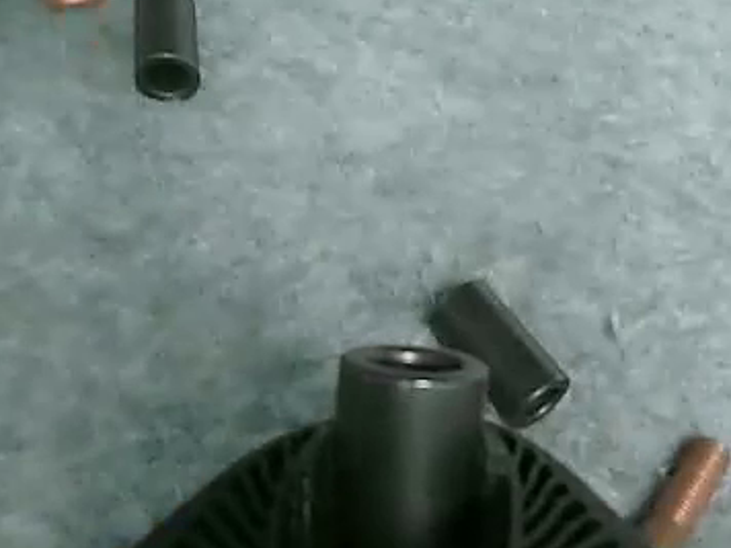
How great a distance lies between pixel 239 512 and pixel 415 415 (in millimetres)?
24

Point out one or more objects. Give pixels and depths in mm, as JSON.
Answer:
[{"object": "black sleeve", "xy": [405, 485], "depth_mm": 114}]

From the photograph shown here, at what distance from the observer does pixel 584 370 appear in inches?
8.78

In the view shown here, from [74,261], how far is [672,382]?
14.8 cm

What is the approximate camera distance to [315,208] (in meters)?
0.248

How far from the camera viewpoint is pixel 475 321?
214mm

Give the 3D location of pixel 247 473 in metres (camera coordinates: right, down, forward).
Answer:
(-0.014, 0.024, 0.114)

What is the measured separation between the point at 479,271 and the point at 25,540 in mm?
120

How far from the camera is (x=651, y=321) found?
0.234m

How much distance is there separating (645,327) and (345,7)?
0.147 meters

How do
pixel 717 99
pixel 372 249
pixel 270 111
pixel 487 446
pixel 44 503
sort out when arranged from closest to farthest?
pixel 487 446
pixel 44 503
pixel 372 249
pixel 270 111
pixel 717 99

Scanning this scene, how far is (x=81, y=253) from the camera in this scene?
23.2 centimetres

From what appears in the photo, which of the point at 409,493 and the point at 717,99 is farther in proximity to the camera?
the point at 717,99

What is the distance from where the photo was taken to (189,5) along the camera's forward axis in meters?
0.279

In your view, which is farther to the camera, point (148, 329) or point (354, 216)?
point (354, 216)

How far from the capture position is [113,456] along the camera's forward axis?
0.199 metres

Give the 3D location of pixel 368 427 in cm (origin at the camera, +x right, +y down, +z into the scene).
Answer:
(0.0, 1.9, 11.5)

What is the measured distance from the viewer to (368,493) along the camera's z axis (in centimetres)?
11.6
